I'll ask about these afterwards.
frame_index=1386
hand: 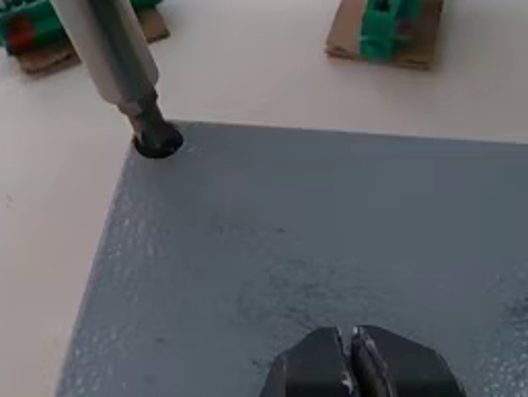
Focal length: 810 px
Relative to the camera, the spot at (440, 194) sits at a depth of 116mm.
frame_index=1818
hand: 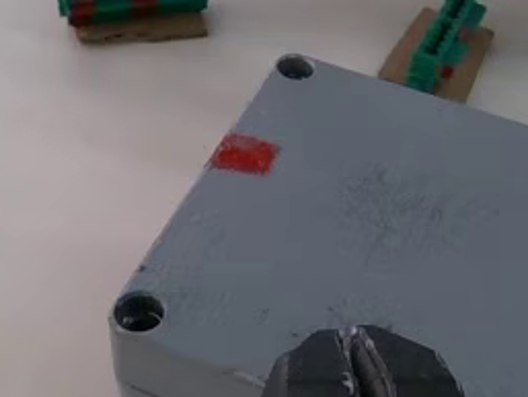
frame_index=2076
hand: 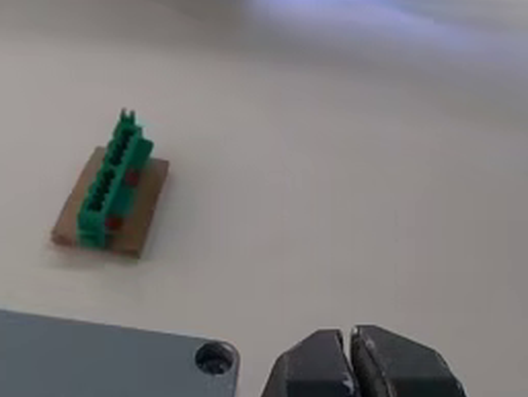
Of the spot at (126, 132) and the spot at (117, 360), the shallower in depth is the spot at (117, 360).
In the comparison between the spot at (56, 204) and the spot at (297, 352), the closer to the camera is the spot at (297, 352).
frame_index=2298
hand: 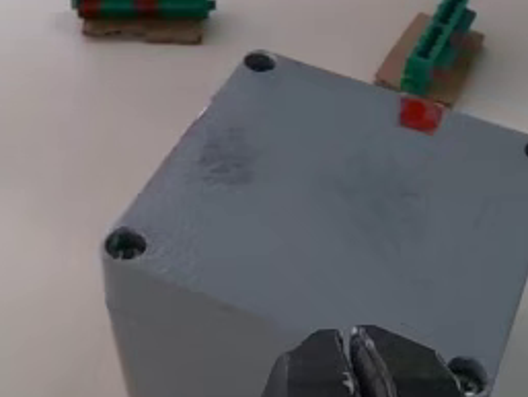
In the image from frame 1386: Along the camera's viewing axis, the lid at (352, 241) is 111mm out.
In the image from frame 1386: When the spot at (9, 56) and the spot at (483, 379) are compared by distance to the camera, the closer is the spot at (483, 379).
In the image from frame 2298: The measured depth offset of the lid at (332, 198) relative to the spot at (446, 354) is 24mm.
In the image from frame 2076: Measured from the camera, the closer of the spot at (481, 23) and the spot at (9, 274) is the spot at (9, 274).
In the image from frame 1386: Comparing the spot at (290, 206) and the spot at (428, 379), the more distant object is the spot at (290, 206).
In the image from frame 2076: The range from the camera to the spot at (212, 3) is 305mm.
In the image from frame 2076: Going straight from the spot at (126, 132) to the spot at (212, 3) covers 89mm.
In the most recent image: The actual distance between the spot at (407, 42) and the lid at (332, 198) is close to 126mm.
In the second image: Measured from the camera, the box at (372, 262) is 124mm away.
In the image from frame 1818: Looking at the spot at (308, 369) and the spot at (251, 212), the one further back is the spot at (251, 212).
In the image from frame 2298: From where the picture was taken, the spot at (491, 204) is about 149mm away.
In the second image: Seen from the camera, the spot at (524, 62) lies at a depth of 243mm.
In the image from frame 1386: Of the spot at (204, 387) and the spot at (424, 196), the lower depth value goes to the spot at (204, 387).
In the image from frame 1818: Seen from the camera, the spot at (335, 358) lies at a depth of 98mm.
